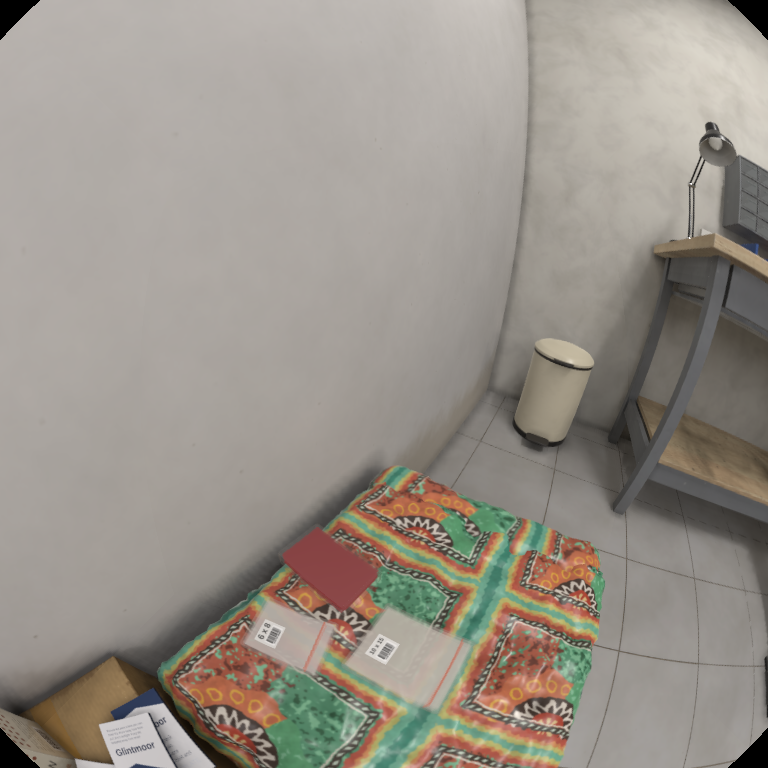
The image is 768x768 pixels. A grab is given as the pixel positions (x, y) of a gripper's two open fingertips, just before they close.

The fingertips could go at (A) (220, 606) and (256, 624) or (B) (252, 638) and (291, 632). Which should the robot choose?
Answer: B

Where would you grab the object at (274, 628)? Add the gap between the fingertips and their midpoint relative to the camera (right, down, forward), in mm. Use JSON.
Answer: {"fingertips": [[253, 627], [291, 645]], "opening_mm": 50, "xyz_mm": [-128, 287, 255]}

